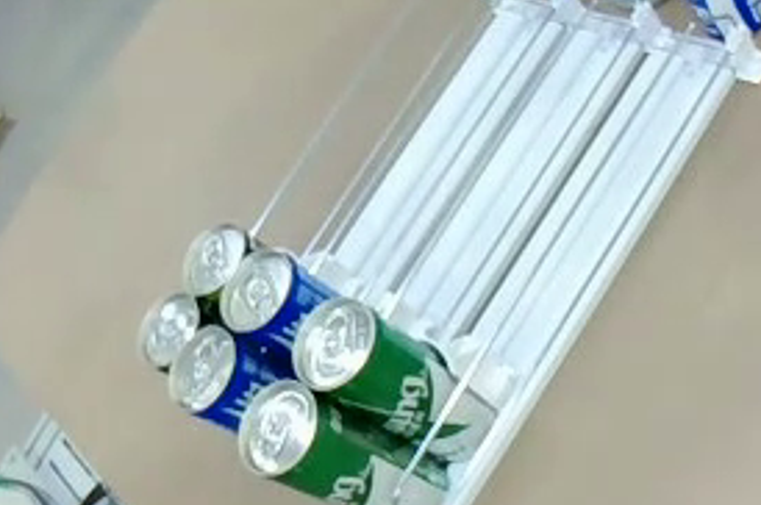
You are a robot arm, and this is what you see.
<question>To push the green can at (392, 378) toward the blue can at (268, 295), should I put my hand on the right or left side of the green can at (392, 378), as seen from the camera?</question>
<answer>right</answer>
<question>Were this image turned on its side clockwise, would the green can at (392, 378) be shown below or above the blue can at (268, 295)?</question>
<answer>below</answer>
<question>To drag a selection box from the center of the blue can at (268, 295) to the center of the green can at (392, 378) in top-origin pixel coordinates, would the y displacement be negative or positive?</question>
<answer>positive</answer>
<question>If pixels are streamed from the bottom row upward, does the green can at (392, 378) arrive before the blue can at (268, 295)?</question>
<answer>yes</answer>
